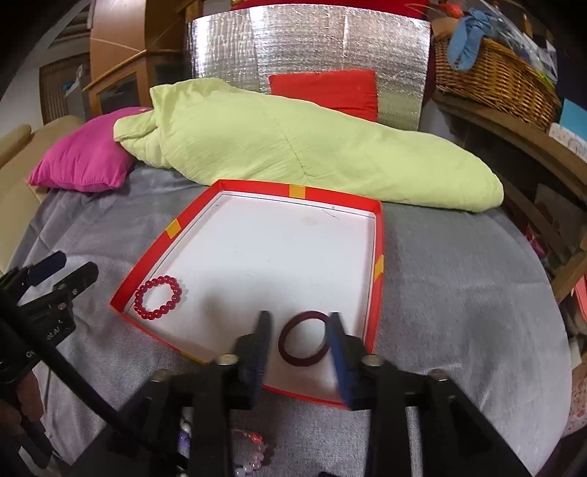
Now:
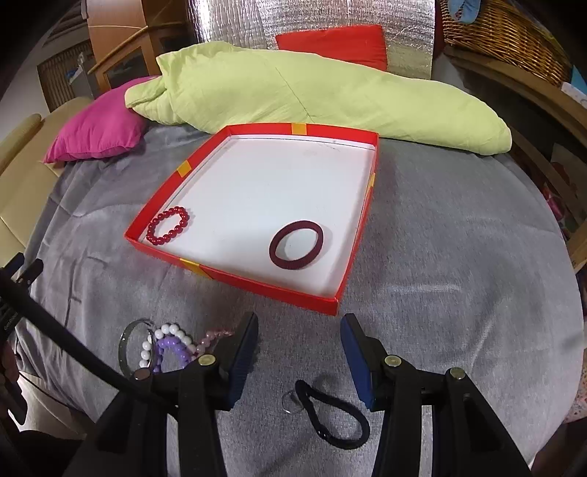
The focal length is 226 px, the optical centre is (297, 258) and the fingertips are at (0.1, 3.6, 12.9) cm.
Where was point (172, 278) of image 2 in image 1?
[169, 363]
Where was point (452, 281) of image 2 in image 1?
[454, 359]
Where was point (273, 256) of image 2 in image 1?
[283, 352]
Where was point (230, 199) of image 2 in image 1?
[226, 274]
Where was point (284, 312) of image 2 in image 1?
[298, 409]
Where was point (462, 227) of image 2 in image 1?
[460, 298]
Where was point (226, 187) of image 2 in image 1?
[221, 258]
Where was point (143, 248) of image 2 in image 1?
[131, 321]
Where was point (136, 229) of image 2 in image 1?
[122, 297]
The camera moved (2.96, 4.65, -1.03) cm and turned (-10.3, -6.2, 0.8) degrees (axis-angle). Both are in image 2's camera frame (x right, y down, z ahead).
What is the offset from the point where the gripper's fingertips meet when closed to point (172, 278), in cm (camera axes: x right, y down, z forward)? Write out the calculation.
Same point in image 1: (169, 363)
Lens distortion: too large to triangulate
Depth ≈ 20.8 cm
Right of the camera ≈ -12.9 cm
Down from the camera ≈ 2.1 cm
Offset = (right, down, depth) − fingertips = (-12.9, 2.1, 20.8) − (0.1, 3.6, 12.9) = (-13.0, -1.5, 7.9) cm
If I closed now, would that point be between the fingertips? no
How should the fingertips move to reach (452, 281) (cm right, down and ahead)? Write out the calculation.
Same point in image 1: (454, 359)
Lens distortion: too large to triangulate
Depth ≈ 17.4 cm
Right of the camera ≈ 14.5 cm
Down from the camera ≈ 2.2 cm
Offset = (right, down, depth) − fingertips = (14.5, 2.2, 17.4) − (0.1, 3.6, 12.9) = (14.4, -1.4, 4.5) cm
If I closed now, would that point be between the fingertips? no
